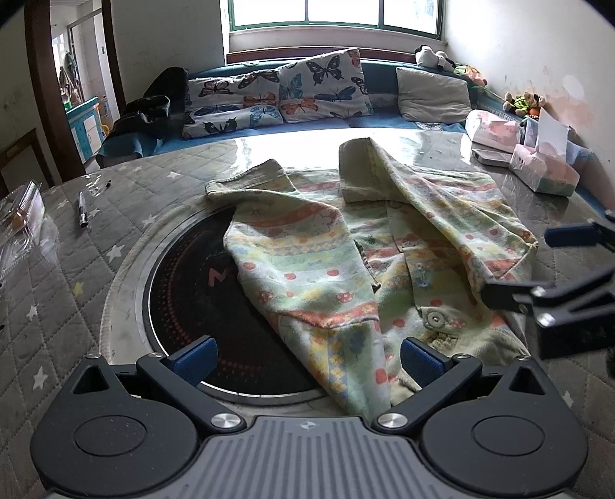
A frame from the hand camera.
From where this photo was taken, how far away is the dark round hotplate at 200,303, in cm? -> It's 22.5 cm away.
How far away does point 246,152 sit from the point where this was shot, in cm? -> I'd estimate 42.6 cm.
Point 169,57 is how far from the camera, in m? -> It's about 1.351 m away.
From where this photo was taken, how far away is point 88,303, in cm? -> I'd estimate 21.7 cm.
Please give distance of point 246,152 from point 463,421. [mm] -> 457 mm or so.
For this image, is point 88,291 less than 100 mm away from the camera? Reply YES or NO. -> NO
